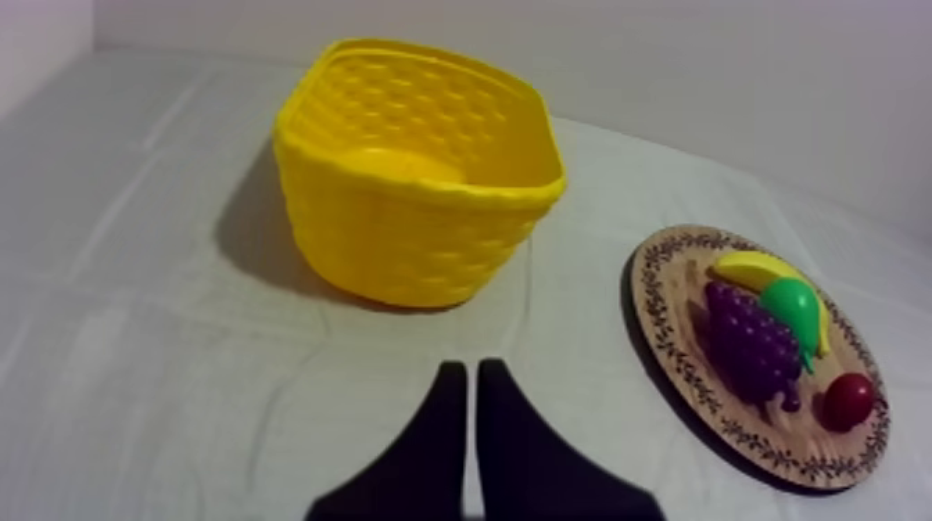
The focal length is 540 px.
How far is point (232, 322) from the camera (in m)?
0.33
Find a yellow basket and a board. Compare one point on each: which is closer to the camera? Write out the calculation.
Yellow basket: pixel (383, 218), depth ≈ 30.6 cm
Board: pixel (823, 460), depth ≈ 35.0 cm
Comparison: 30.6 < 35.0
Answer: yellow basket
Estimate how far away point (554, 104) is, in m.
0.70
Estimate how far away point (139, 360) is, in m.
0.28
